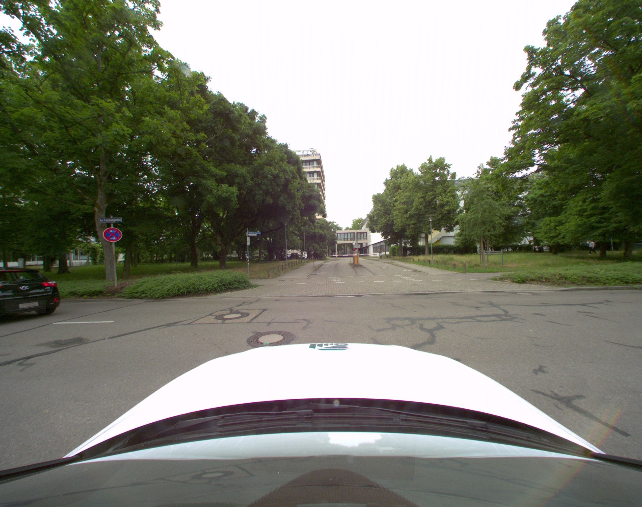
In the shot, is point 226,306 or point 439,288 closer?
point 226,306

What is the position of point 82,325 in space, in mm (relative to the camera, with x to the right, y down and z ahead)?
(-5966, 1770, 5892)

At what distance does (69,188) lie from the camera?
12544 mm

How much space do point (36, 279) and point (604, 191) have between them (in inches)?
1071

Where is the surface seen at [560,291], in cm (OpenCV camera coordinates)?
(887, 145, 906)

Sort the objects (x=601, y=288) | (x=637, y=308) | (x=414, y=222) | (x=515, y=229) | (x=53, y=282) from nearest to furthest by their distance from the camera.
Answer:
(x=637, y=308) → (x=53, y=282) → (x=601, y=288) → (x=414, y=222) → (x=515, y=229)

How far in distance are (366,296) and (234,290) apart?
5.96 m

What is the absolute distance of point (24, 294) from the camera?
6497 mm

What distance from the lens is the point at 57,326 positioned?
585cm

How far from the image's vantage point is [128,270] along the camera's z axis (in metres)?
17.2

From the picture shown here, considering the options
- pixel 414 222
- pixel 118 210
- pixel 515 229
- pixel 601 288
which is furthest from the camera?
pixel 515 229

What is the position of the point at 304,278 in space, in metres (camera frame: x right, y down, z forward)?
(-1.26, 1.59, 14.37)

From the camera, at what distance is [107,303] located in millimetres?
8925

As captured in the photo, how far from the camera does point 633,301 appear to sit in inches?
265

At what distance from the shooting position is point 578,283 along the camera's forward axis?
9.75 meters

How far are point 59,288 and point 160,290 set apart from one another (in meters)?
3.07

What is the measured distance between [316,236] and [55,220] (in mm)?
31384

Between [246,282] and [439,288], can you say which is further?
[246,282]

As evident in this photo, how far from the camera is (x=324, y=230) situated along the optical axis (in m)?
50.6

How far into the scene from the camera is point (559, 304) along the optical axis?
6502mm

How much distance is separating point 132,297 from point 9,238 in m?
21.1

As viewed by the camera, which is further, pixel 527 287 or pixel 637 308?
pixel 527 287

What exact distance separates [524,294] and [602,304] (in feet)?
6.81
